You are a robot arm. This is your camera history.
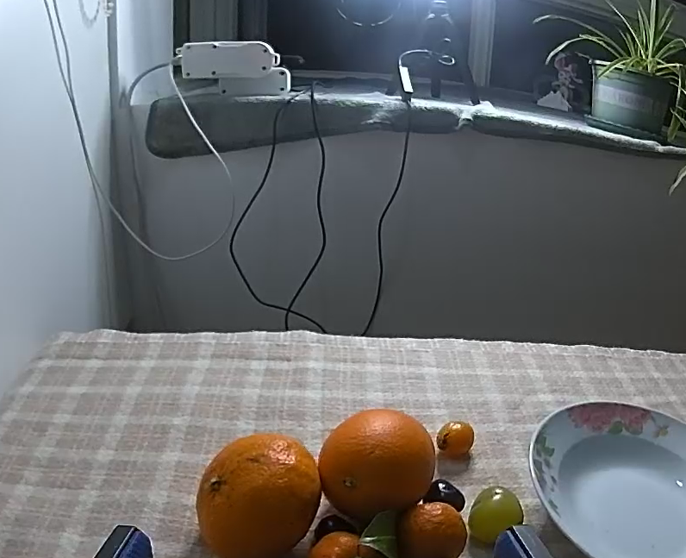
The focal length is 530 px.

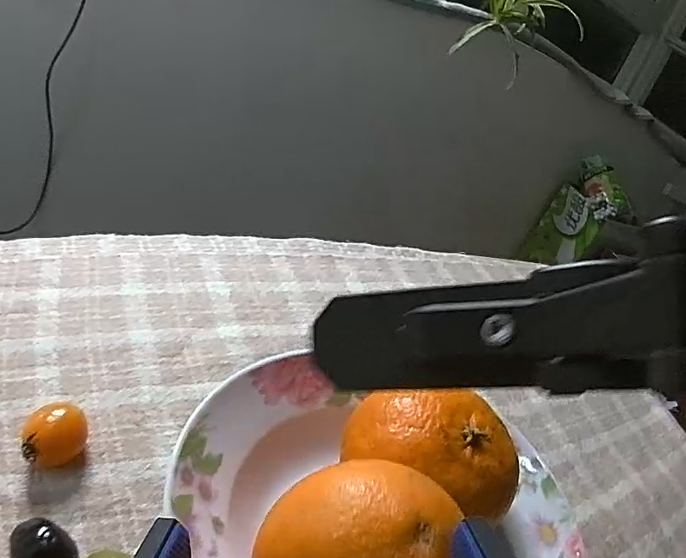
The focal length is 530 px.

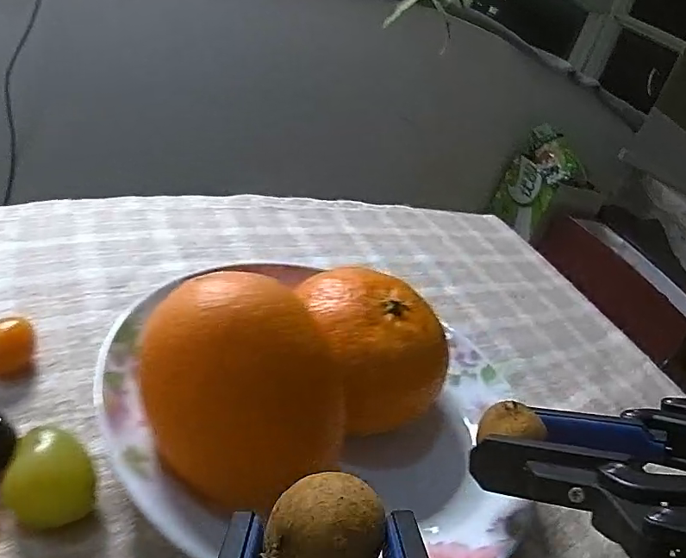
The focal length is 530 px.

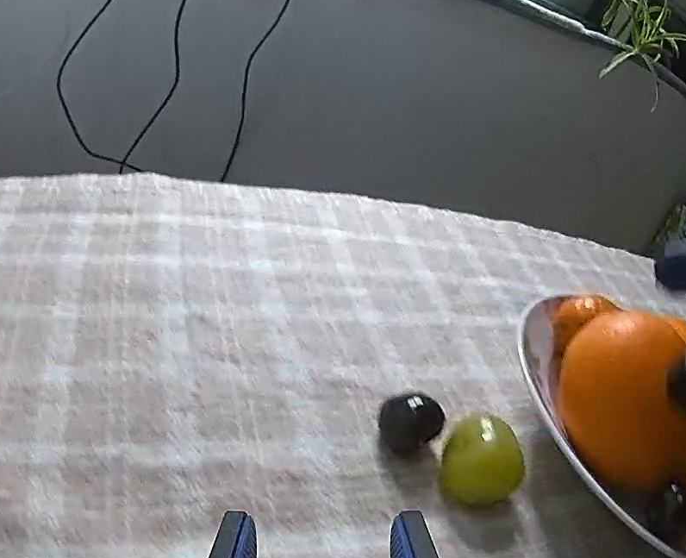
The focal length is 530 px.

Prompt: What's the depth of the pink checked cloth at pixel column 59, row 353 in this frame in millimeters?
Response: 192

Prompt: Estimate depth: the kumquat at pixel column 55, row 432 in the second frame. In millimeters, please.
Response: 177

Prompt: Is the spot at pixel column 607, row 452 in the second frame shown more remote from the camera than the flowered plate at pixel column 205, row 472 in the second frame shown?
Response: yes

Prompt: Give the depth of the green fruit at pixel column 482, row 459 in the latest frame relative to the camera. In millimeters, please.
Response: 180

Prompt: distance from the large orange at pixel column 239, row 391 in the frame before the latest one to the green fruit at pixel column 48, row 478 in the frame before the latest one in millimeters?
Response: 71

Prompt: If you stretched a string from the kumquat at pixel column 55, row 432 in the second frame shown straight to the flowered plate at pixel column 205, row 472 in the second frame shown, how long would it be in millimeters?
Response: 63

